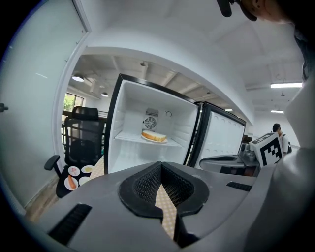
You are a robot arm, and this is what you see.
- Is distance camera to point (211, 126) smaller than 20 centimetres?
- Nope.
- Which object, point (192, 180) or point (107, 168), has more distance to the camera? Answer in a sentence.
- Of point (192, 180) and point (107, 168), the one with the larger depth is point (107, 168).
- how far apart point (117, 161) and point (175, 193)
[centimetres] Tell me briefly.
- Straight-line distance, point (117, 161) to point (175, 193): 40.5 centimetres.
- What's the distance from my viewpoint to point (174, 192) in centimetres? Answer in a sentence.
- From the look of it, point (174, 192) is 7.2 centimetres from the camera.
- I'd like the distance from the camera to point (157, 62). [centimetres] Tell me briefly.
- The z-distance from the camera to point (157, 62) is 107.3 centimetres.
- Point (175, 193) is how far from the camera in centimetres? Tell me briefly.
- Point (175, 193) sits 7.1 centimetres from the camera.
